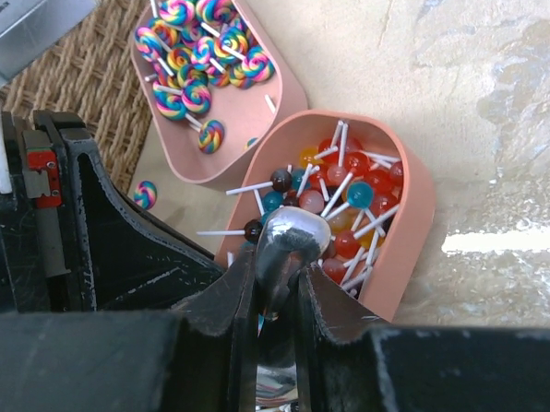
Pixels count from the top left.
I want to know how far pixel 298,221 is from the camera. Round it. The z-distance from the camera to pixel 298,221 is 9 centimeters.
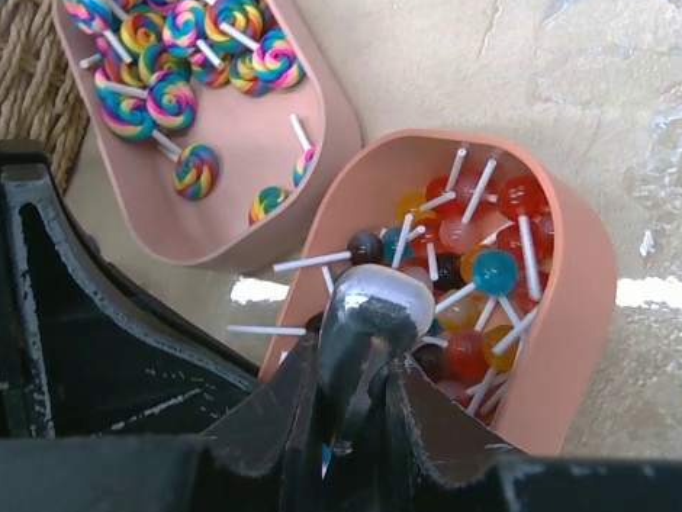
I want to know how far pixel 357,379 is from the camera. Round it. The z-distance from the camera to pixel 357,379 is 10 centimeters.
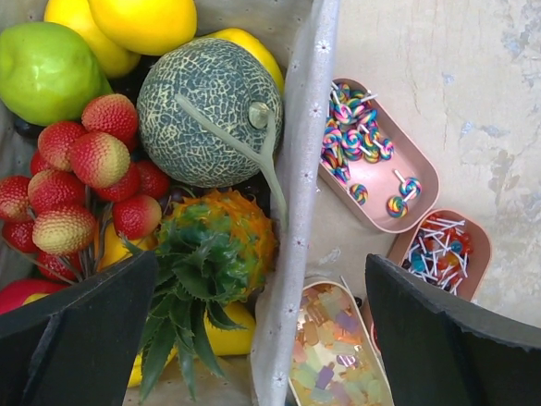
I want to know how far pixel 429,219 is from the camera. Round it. The z-distance from the camera to pixel 429,219 is 43 centimeters.
